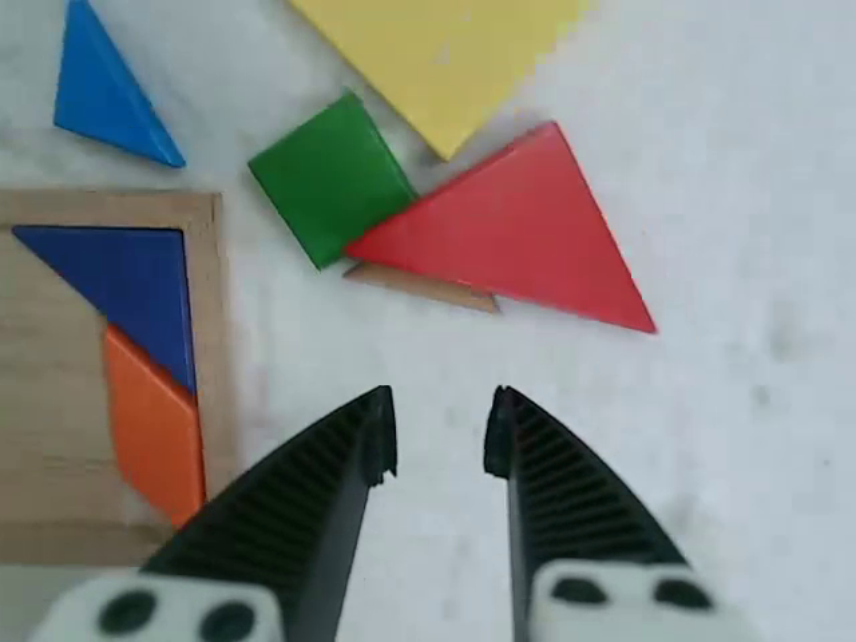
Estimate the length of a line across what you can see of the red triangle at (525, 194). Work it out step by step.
True span ≈ 4.6 cm
Edges: (500, 295), (543, 125)
Span in pixels = √((543 - 500)² + (295 - 125)²) = 175 px
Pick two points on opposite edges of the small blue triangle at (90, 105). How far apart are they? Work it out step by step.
True span ≈ 2.4 cm
Edges: (57, 126), (134, 79)
Span in pixels = √((134 - 57)² + (126 - 79)²) = 90 px
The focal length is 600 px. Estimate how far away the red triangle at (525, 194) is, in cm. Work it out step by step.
Distance from the camera = focal length × true span / span in pixels = 600 × 4.6 / 175 = 15.8 cm
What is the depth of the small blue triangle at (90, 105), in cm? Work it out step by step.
Distance from the camera = focal length × true span / span in pixels = 600 × 2.4 / 90 = 16.0 cm
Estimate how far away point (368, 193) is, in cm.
16.4
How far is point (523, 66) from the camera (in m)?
0.15
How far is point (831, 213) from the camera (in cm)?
17.1
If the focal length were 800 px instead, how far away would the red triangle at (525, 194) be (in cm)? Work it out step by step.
Distance from the camera = focal length × true span / span in pixels = 800 × 4.6 / 175 = 21.0 cm
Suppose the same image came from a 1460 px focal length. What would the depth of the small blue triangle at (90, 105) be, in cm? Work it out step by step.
Distance from the camera = focal length × true span / span in pixels = 1460 × 2.4 / 90 = 38.9 cm
